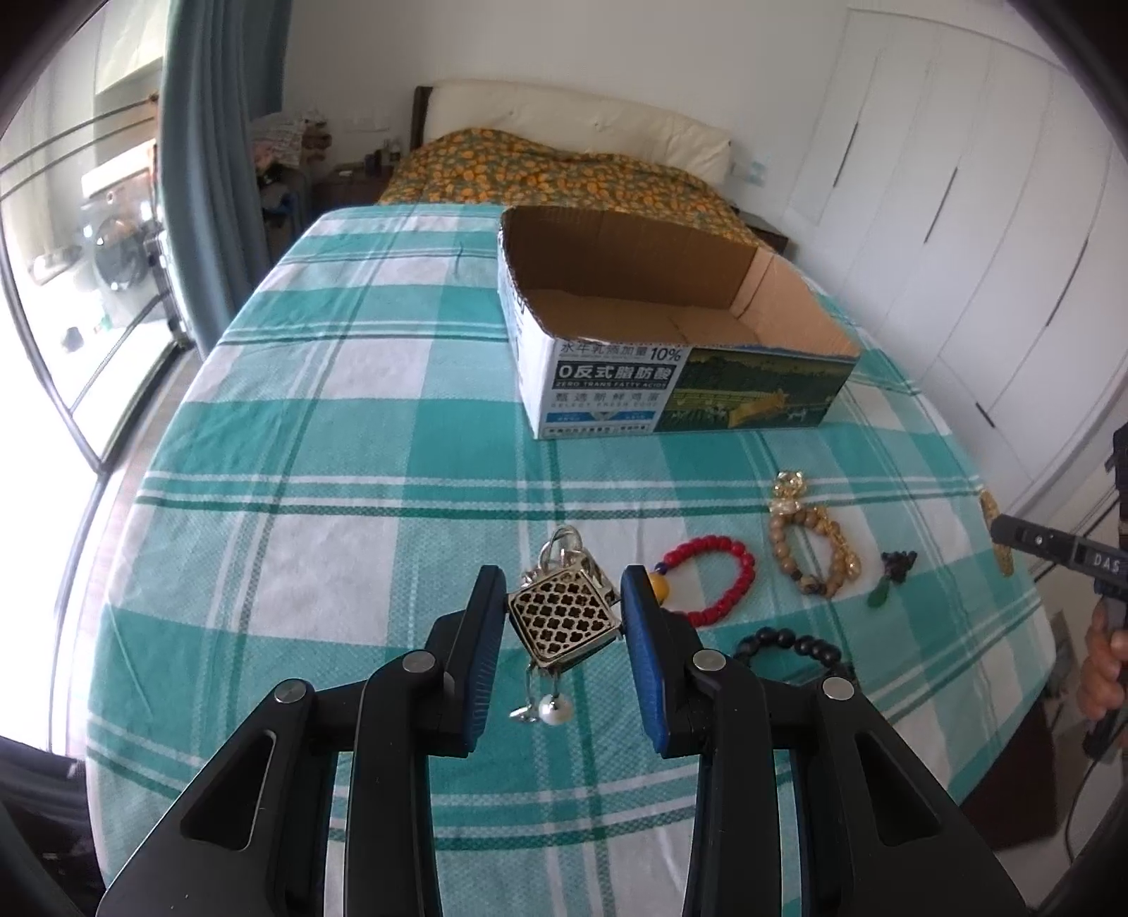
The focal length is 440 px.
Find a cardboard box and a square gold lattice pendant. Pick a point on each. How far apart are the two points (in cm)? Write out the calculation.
Cardboard box: at (640, 326), depth: about 40.1 cm
Square gold lattice pendant: at (562, 616), depth: about 11.4 cm
Difference in the image plane: about 19.2 cm
Depth difference = 40.1 - 11.4 = 28.7 cm
Total distance = sqrt(difference in the image plane^2 + depth difference^2) = sqrt(19.2^2 + 28.7^2) = 34.5 cm
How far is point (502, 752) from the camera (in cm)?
16.1
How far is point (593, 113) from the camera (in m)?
1.67
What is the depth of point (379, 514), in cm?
23.0
